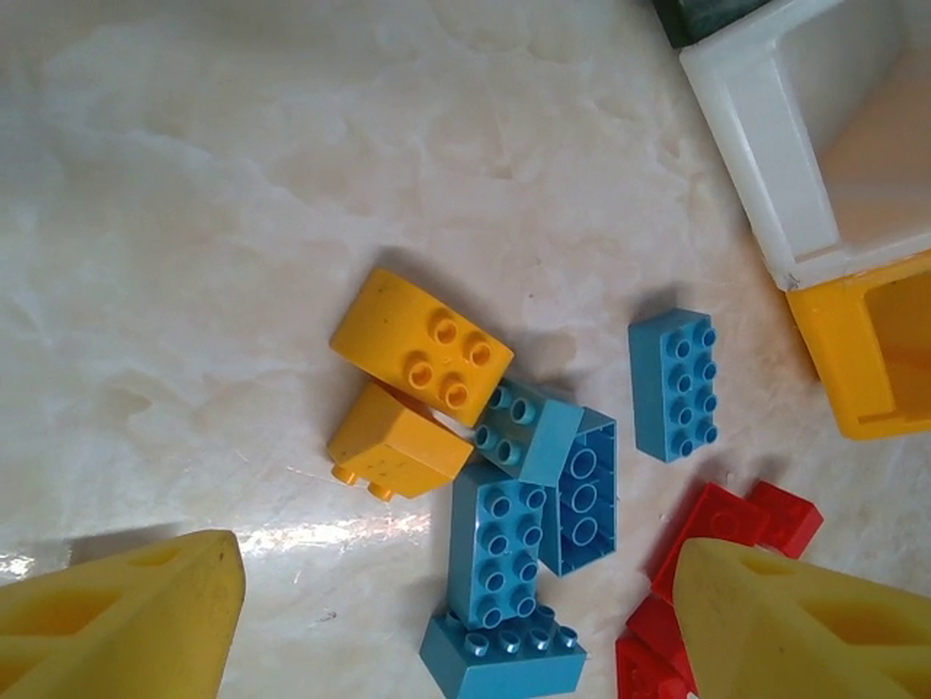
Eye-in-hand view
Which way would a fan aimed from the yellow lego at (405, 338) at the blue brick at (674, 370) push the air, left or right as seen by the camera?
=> Right
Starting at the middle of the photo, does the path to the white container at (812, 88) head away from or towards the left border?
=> Away from
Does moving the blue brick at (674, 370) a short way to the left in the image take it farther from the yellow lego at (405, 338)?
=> No
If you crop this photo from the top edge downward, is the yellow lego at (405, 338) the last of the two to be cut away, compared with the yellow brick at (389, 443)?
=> No
